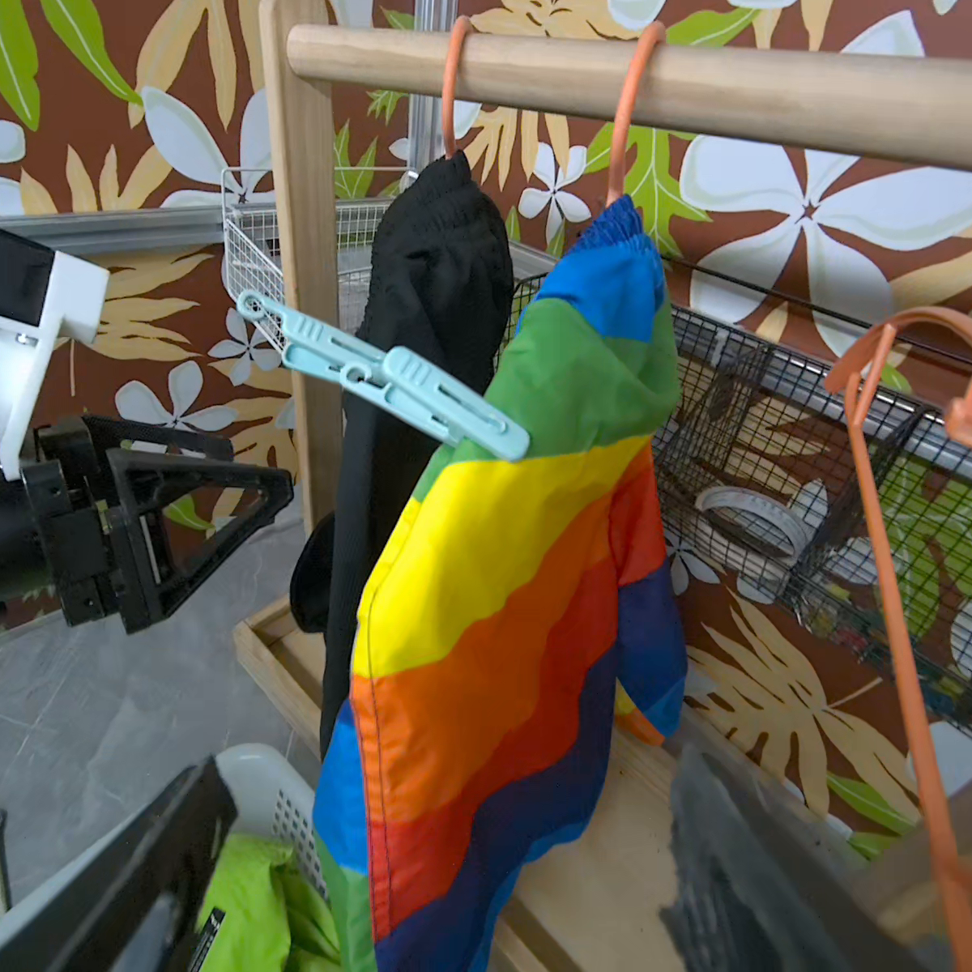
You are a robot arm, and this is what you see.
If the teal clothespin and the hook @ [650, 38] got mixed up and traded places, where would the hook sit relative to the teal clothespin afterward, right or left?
Left
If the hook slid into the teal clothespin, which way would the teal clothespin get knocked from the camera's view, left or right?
Left
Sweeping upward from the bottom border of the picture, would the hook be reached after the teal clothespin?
Yes
